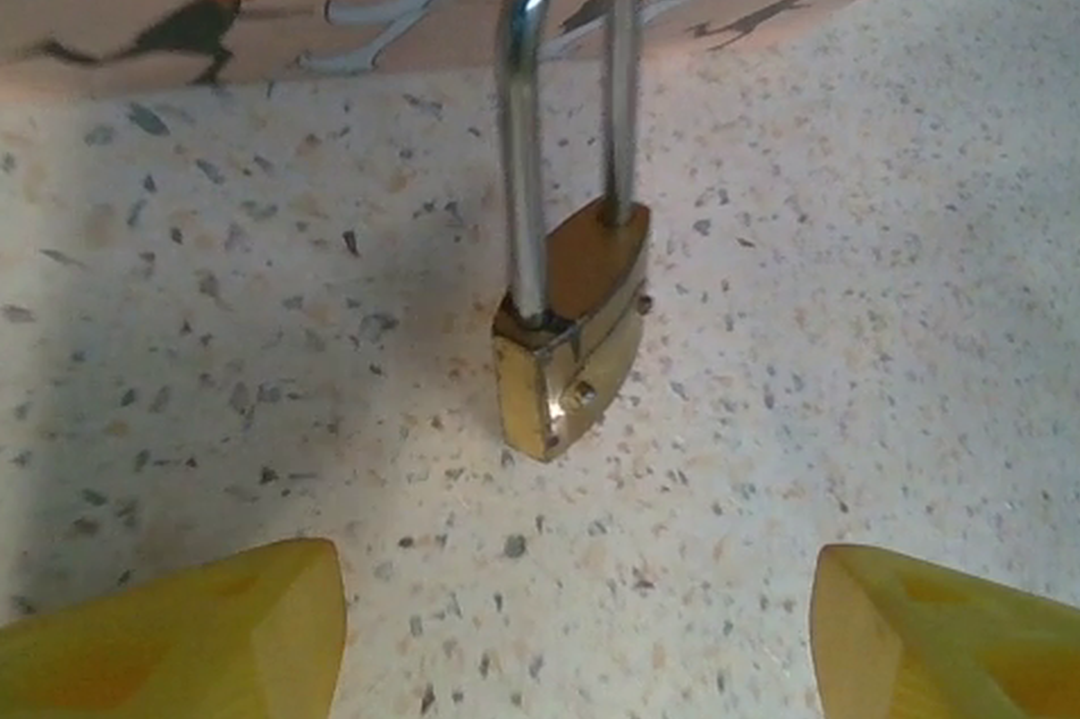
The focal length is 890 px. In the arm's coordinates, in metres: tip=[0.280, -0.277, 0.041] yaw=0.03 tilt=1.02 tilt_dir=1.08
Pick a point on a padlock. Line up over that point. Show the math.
Padlock: at (575, 305)
Going straight down, the gripper lands at: (431, 593)
Gap right in the picture ≈ 0.004 m
Gap up in the picture ≈ 0.034 m
Picture right, in the arm's axes = (cos(yaw), sin(yaw)) = (cos(0.03), sin(0.03)) = (1.000, 0.030)
Picture up, in the arm's axes = (-sin(yaw), cos(yaw)) = (-0.030, 1.000)
Move = gap right * picture right + gap up * picture up = 0.004 * (1.000, 0.030) + 0.034 * (-0.030, 1.000) = (0.003, 0.034) m
Target = tip + move = (0.280, -0.277) + (0.003, 0.034) = (0.283, -0.243) m
Length of the move = sqrt(0.003^2 + 0.034^2) = 0.034 m
Lined up already (within 0.02 m)? 0.034 >= 0.02, so no
